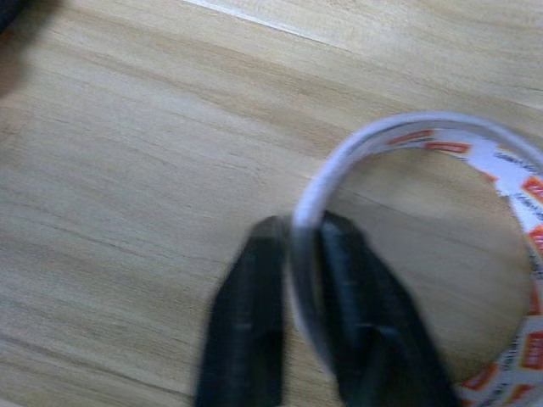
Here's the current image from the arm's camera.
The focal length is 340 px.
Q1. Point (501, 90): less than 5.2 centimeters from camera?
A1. no

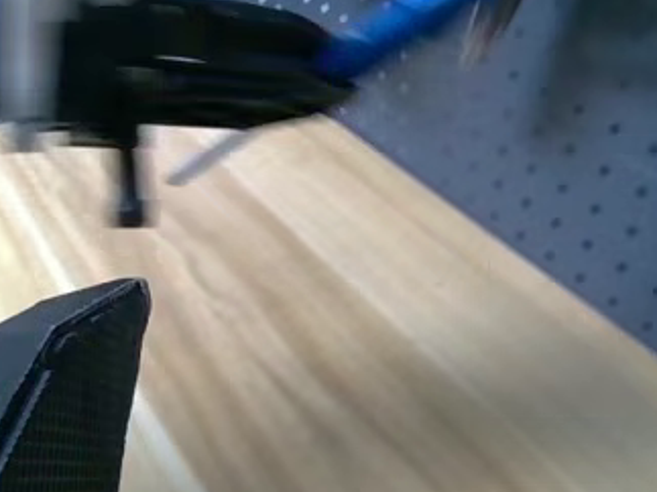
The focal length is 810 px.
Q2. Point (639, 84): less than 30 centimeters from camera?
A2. no

